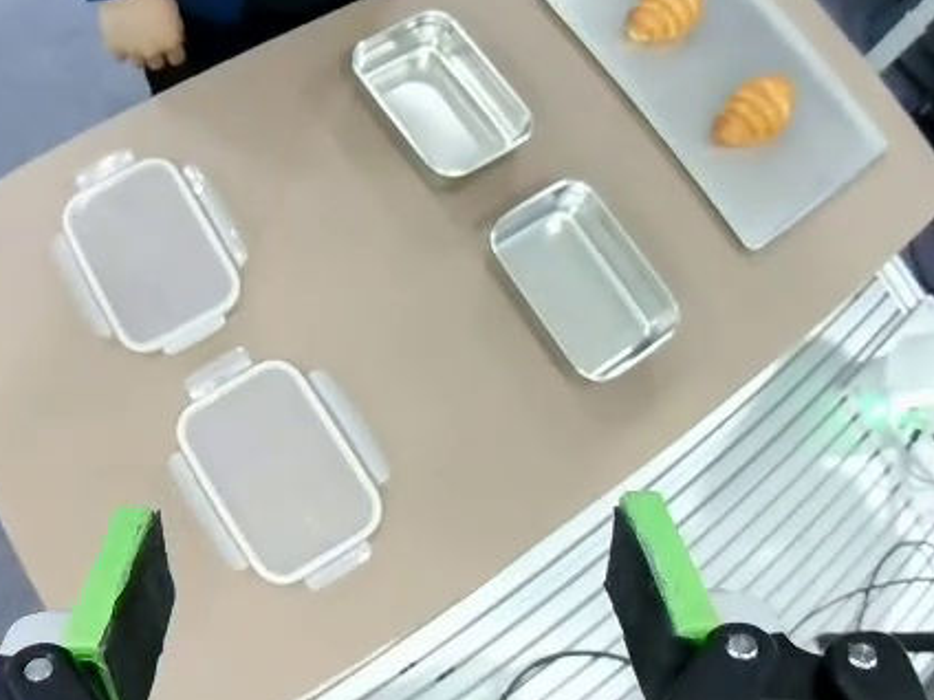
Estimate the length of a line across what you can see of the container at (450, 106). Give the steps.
Real size: about 18.2 cm
Edge pixels: (396, 24), (489, 163)
Size in pixels = sqrt((489 - 396)^2 + (163 - 24)^2) = 167 px
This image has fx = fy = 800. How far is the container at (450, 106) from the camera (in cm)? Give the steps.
Distance from the camera = focal length * real size / size in pixels = 800 * 18.2 / 167 = 87.2 cm
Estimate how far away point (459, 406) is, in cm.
74.6
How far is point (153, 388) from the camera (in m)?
0.724
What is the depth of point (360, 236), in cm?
79.1
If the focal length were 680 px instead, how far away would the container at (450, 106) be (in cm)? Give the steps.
Distance from the camera = focal length * real size / size in pixels = 680 * 18.2 / 167 = 74.1 cm
